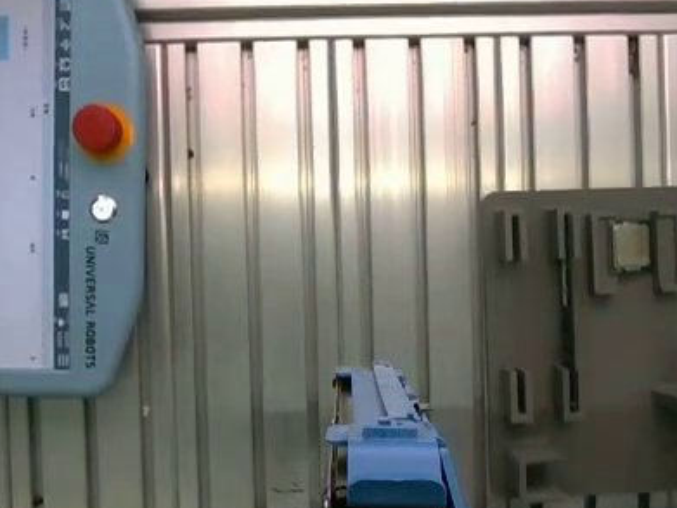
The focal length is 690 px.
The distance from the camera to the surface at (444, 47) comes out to 499 mm.
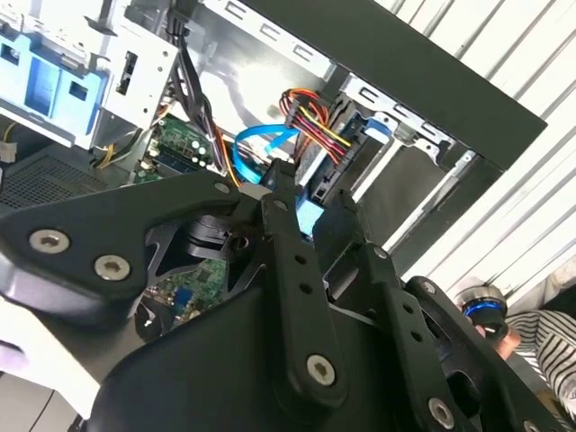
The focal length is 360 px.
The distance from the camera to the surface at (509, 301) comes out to 508 mm.
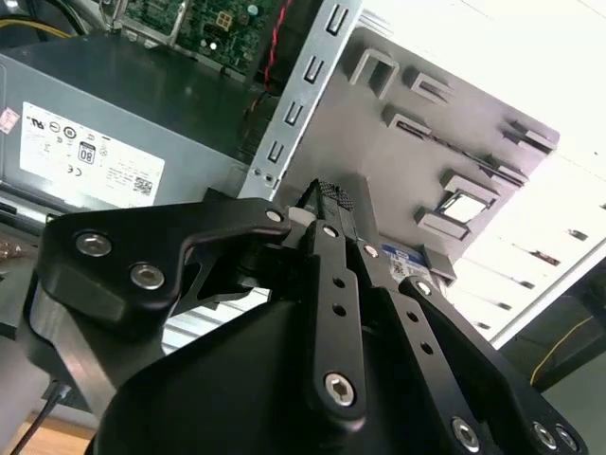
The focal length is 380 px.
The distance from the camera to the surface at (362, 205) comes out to 326 mm.
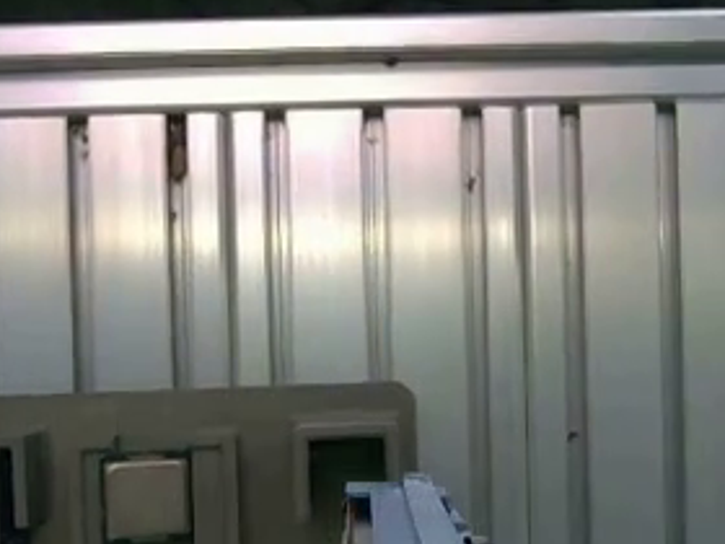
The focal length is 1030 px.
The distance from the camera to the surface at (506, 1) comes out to 1296 mm.
